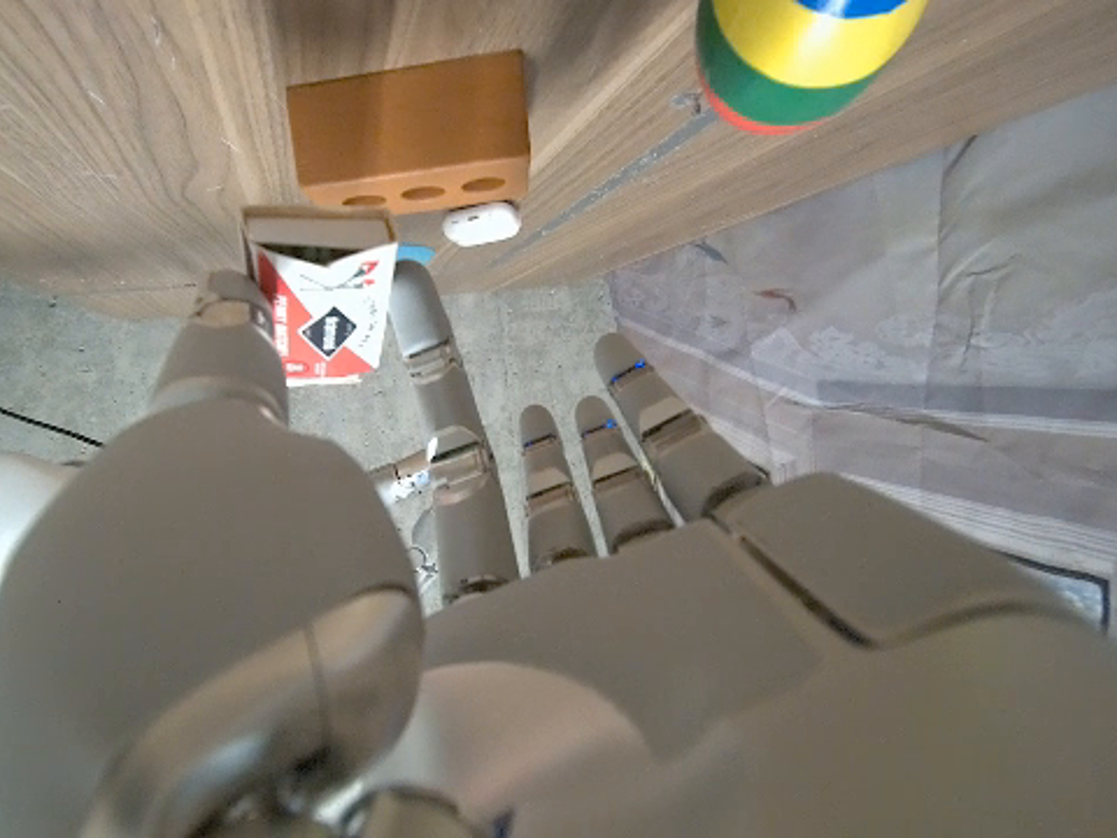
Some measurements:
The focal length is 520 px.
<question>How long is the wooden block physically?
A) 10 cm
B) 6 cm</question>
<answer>A)</answer>
